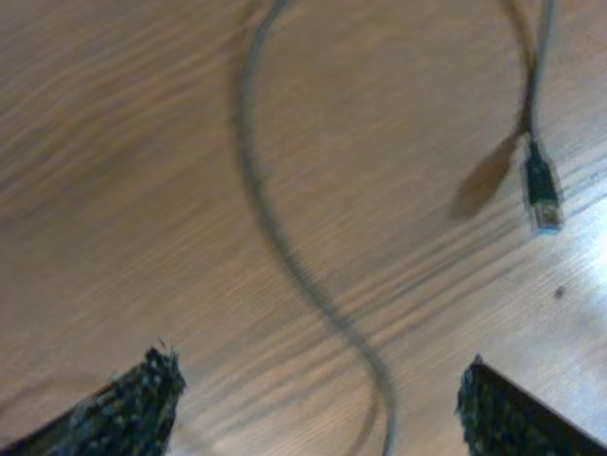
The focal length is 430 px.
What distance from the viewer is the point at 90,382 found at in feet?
0.766

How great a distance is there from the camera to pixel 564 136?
21.8cm

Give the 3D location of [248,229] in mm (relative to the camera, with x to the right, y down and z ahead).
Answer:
(-28, 1, 225)

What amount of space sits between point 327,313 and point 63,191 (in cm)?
14.9

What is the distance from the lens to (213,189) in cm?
22.3

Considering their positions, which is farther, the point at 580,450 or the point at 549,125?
the point at 549,125

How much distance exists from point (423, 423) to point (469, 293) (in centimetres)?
7.8

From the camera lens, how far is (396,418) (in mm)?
234

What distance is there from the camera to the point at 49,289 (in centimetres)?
22.9

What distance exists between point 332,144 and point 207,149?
0.064 metres

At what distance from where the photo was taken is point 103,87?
0.219 m

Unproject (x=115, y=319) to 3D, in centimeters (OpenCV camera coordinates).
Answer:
(-9.9, 4.8, 23.0)

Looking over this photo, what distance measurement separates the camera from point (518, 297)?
22.6 centimetres

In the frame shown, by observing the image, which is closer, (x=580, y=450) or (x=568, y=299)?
(x=580, y=450)

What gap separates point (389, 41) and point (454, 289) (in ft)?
0.438

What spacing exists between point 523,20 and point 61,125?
0.790 ft

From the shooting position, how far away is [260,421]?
0.235 metres

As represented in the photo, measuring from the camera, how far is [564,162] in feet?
0.719

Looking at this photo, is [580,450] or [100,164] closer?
[580,450]

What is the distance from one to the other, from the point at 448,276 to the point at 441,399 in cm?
7.0

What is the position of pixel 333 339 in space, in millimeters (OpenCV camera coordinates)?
(17, 60, 230)
